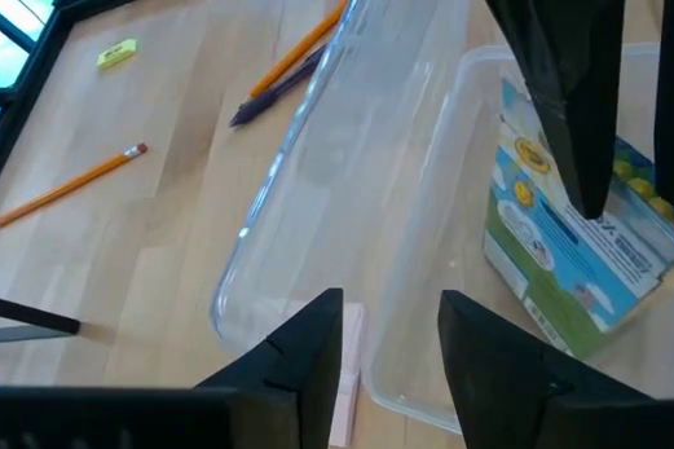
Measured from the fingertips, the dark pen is 28.8 centimetres away.
